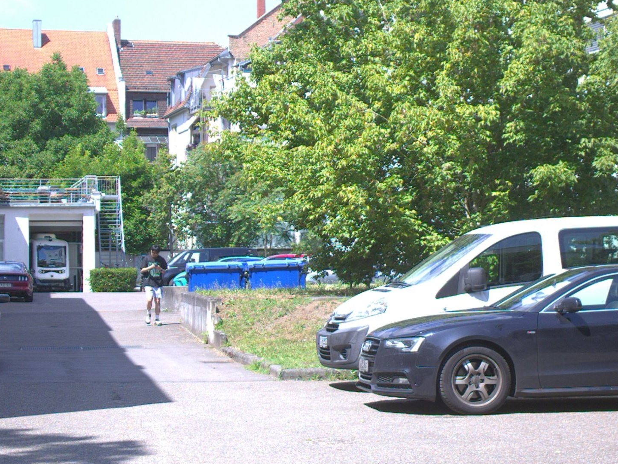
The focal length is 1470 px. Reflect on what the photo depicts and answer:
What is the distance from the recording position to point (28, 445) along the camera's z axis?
37.3ft

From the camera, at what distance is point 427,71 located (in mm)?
24911

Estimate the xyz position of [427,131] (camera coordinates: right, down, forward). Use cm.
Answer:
(189, -160, 2360)

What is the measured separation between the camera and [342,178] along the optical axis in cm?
2372

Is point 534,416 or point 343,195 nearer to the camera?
point 534,416

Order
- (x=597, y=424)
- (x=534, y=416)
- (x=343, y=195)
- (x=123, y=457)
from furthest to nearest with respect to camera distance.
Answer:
(x=343, y=195), (x=534, y=416), (x=597, y=424), (x=123, y=457)

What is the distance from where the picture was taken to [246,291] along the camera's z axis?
2968 centimetres

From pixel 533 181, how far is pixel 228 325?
5690 mm

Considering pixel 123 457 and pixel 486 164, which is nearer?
pixel 123 457

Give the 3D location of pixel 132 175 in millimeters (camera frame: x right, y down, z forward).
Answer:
(-9373, -2995, 77955)

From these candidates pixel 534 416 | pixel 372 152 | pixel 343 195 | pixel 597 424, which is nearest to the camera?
pixel 597 424

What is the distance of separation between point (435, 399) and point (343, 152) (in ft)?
35.7

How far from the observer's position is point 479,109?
2701 centimetres

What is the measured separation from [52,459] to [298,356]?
34.0 feet

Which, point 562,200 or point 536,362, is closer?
point 536,362

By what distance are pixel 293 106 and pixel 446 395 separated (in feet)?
49.4

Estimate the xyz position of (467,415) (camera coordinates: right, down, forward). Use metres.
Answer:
(1.42, 1.63, 13.21)

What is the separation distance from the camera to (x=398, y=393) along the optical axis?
13.4 meters

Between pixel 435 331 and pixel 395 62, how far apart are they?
16.2 meters

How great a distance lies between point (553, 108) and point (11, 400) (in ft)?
38.8

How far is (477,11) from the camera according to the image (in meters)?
23.3

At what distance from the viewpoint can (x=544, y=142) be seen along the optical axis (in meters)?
23.6

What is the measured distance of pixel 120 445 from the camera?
11.5 m
